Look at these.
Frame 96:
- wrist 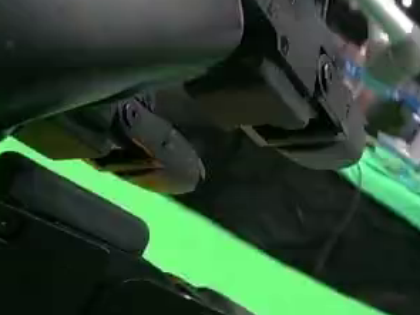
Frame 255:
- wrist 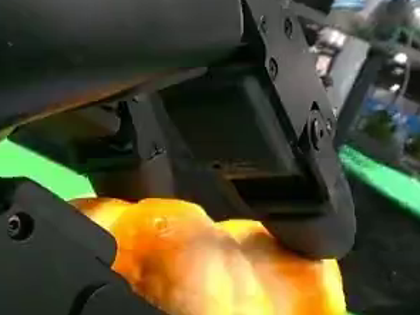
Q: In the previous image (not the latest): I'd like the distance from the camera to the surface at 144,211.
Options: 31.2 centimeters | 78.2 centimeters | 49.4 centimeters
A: 49.4 centimeters
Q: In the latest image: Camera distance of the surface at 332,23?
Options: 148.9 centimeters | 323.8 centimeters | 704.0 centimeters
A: 148.9 centimeters
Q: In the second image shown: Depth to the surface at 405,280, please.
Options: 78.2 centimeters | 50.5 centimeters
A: 78.2 centimeters
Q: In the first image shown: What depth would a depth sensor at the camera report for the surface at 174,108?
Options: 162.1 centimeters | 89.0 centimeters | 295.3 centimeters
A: 89.0 centimeters
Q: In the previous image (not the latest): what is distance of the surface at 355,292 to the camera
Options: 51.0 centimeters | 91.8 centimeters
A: 91.8 centimeters
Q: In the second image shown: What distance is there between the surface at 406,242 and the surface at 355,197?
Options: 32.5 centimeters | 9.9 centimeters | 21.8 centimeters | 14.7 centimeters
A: 9.9 centimeters
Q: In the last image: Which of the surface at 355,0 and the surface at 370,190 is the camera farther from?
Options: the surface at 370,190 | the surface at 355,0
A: the surface at 355,0
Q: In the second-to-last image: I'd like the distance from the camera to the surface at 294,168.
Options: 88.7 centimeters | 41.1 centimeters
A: 88.7 centimeters
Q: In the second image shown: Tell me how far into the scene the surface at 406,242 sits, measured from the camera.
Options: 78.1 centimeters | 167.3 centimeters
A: 78.1 centimeters
